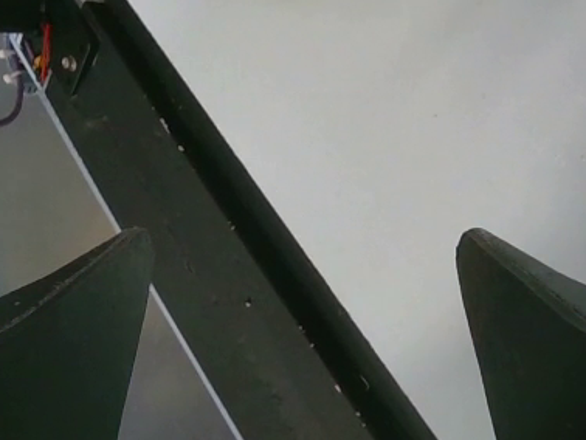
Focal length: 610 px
is the point at (188, 200) nearer to camera compared to the point at (65, 402)
Answer:
no
How far away from the viewer does the point at (241, 211) sit? Reply in plain English.
Answer:
The camera is 18in from the point at (241, 211).
Let me know the depth of the point at (324, 245). Reply in plain English.
Answer:
Its depth is about 15in.
